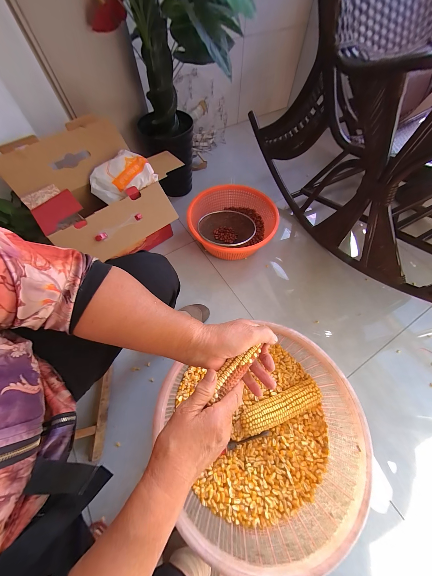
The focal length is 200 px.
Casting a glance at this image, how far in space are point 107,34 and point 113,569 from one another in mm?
1051

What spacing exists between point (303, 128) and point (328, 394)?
32.03 inches

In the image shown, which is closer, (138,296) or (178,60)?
(138,296)

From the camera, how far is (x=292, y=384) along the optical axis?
0.427 m

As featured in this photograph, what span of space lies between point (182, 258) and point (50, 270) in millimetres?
706

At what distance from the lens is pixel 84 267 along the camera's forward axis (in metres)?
0.256

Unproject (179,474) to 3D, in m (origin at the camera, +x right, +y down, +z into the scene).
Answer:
(-0.038, 0.195, 0.209)

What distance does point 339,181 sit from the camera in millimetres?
905

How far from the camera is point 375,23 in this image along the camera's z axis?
0.509 metres

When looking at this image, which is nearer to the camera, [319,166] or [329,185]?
[329,185]

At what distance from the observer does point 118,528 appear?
18.6 cm

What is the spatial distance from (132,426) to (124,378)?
5.69 inches

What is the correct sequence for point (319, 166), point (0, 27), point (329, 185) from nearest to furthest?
point (0, 27)
point (329, 185)
point (319, 166)

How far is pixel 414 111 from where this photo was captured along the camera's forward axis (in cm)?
65.9

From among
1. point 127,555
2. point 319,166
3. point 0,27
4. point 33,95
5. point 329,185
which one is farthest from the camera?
point 319,166

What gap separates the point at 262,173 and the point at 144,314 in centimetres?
112.7

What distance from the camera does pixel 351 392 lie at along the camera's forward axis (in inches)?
14.26

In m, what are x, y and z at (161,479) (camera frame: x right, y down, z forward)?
(-0.056, 0.194, 0.204)

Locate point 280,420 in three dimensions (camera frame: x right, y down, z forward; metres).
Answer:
(0.122, 0.252, 0.380)

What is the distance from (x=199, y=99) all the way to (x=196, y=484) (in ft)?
4.779

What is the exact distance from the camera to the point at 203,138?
1.143 metres

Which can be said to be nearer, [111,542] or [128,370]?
[111,542]

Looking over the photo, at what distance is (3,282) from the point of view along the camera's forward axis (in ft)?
0.593
